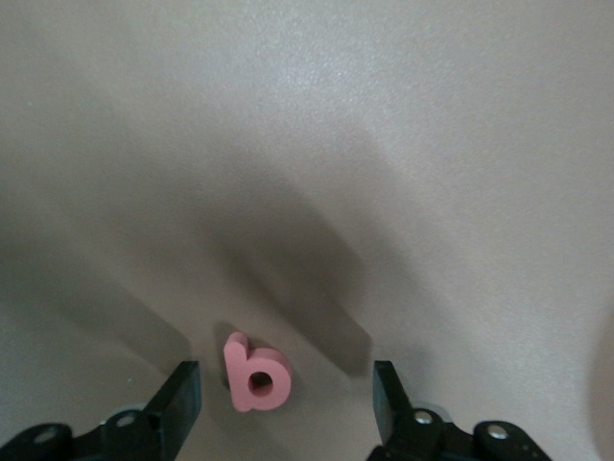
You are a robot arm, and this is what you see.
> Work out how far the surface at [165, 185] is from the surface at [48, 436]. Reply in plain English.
The distance is about 0.084 metres.
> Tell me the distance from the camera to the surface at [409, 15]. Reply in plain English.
Roughly 0.126 metres from the viewpoint.
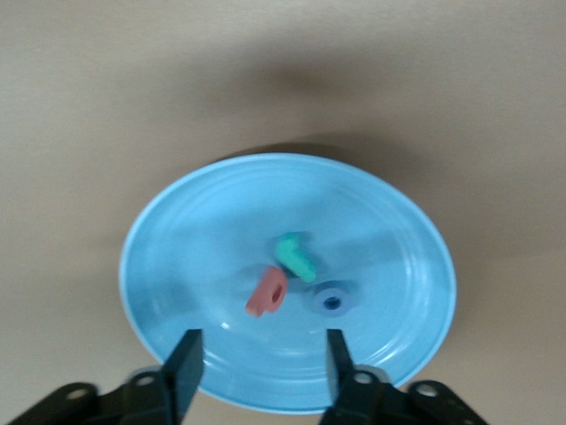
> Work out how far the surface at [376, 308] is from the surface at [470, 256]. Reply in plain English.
The distance is about 0.065 metres.
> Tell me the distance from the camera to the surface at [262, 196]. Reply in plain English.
Roughly 0.189 metres from the viewpoint.
